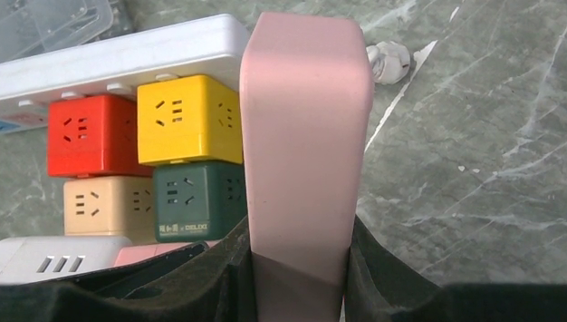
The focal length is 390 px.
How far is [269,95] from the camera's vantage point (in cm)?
7.7

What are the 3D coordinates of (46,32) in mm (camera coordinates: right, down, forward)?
(-203, -110, 358)

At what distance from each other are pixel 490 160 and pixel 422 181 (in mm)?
52

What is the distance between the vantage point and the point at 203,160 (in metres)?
0.291

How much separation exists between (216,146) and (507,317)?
27.0 cm

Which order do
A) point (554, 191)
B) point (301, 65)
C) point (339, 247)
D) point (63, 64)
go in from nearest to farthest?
1. point (301, 65)
2. point (339, 247)
3. point (554, 191)
4. point (63, 64)

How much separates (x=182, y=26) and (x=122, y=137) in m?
0.106

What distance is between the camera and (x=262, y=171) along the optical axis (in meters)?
0.088

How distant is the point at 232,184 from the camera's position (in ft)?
1.014

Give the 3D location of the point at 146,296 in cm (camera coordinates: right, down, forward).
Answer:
(-2.5, 2.5, 7.4)

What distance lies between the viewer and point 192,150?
11.12 inches

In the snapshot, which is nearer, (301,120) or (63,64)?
(301,120)

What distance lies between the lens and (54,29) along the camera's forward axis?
0.356 m

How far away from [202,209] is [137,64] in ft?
0.362

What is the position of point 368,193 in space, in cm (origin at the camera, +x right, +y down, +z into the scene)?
(6.8, 2.6, 30.8)

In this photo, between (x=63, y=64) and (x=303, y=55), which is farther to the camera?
(x=63, y=64)

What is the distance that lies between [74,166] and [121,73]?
0.085m

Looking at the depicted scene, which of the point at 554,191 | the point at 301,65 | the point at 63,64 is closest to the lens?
the point at 301,65

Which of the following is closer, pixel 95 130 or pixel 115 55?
pixel 115 55

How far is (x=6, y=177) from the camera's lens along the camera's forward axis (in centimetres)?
43.1

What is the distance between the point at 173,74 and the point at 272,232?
217 mm

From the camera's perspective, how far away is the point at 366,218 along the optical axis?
0.309 metres

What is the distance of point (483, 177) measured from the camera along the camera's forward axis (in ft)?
0.918
